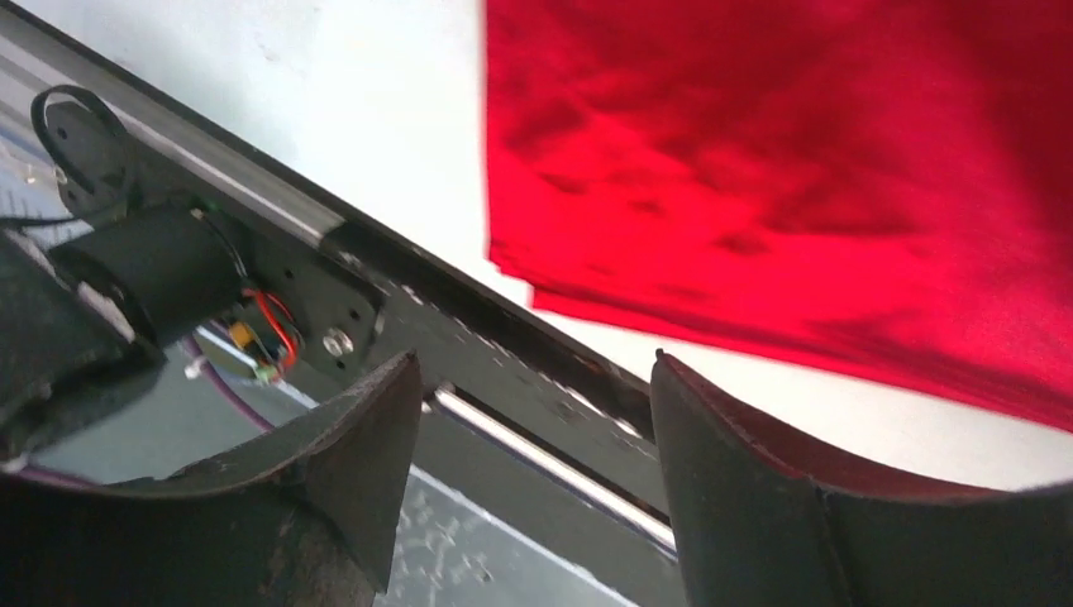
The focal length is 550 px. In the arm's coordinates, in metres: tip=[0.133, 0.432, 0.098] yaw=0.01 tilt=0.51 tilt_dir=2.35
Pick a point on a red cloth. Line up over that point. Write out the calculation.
Red cloth: at (780, 165)
Spot straight below the gripper: (614, 244)
Gap right in the picture ≈ 0.054 m
Gap up in the picture ≈ 0.038 m
Picture right, in the arm's axes = (cos(yaw), sin(yaw)) = (cos(0.01), sin(0.01)) = (1.000, 0.010)
Picture up, in the arm's axes = (-sin(yaw), cos(yaw)) = (-0.010, 1.000)
Move = gap right * picture right + gap up * picture up = 0.054 * (1.000, 0.010) + 0.038 * (-0.010, 1.000) = (0.054, 0.039) m
Target = tip + move = (0.133, 0.432) + (0.054, 0.039) = (0.187, 0.471) m
Distance to move = sqrt(0.054^2 + 0.039^2) = 0.067 m
Lined up before moving (within 0.02 m)? 0.067 >= 0.02, so no
